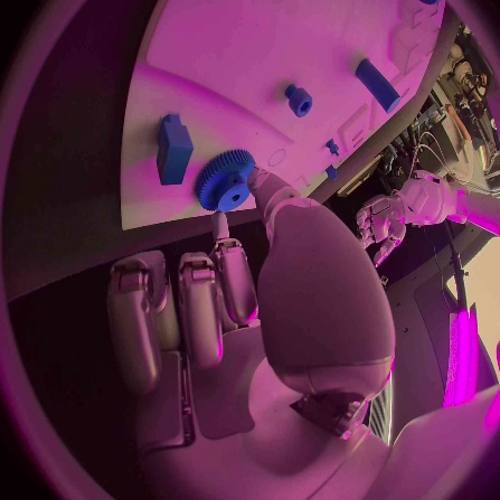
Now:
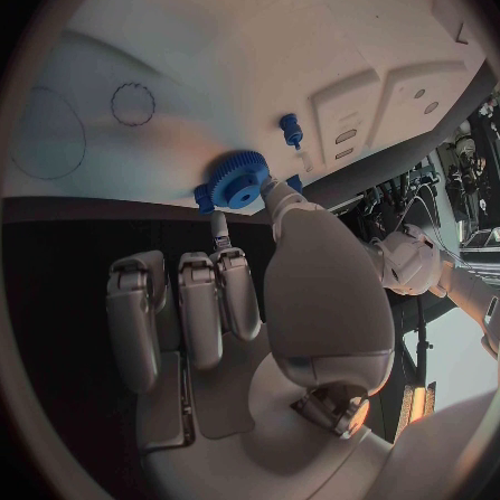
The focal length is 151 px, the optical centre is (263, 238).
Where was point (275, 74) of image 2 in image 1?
[326, 128]
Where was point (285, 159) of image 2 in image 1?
[326, 158]
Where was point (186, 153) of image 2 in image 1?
[285, 172]
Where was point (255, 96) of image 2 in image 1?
[318, 139]
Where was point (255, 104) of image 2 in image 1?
[317, 141]
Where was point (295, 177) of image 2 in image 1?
[330, 165]
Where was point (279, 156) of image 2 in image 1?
[323, 158]
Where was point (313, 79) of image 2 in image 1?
[340, 122]
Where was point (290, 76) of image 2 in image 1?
[331, 126]
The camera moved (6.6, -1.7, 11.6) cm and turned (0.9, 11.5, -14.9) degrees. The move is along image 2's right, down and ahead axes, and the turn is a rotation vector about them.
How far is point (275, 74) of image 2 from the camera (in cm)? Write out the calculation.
In image 1: (326, 128)
Lens distortion: too large to triangulate
Depth by eye ≈ 6.5 cm
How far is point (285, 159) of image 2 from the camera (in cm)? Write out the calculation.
In image 1: (326, 158)
Lens distortion: too large to triangulate
Depth by eye ≈ 15.8 cm
